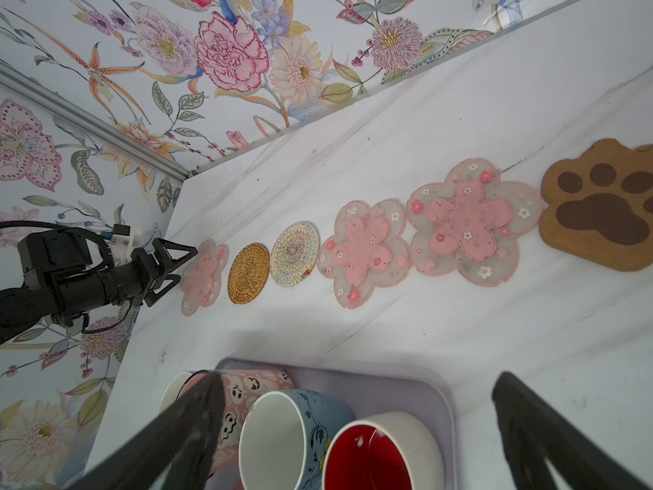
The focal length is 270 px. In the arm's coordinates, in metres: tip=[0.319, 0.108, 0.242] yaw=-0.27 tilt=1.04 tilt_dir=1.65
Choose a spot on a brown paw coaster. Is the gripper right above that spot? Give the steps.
Brown paw coaster: pixel (619, 204)
Where the gripper would land: (470, 384)
Gap right in the picture ≈ 0.162 m
Gap up in the picture ≈ 0.138 m
Picture right, in the arm's axes = (cos(yaw), sin(yaw)) = (cos(-0.27), sin(-0.27)) = (0.964, -0.267)
Picture up, in the arm's axes = (-sin(yaw), cos(yaw)) = (0.267, 0.964)
Move = gap right * picture right + gap up * picture up = 0.162 * (0.964, -0.267) + 0.138 * (0.267, 0.964) = (0.193, 0.090) m
New position = tip + move = (0.319, 0.108) + (0.193, 0.090) = (0.512, 0.198) m
Distance to move = sqrt(0.193^2 + 0.090^2) = 0.213 m
Lined up (within 0.02 m)? 0.213 >= 0.02, so no
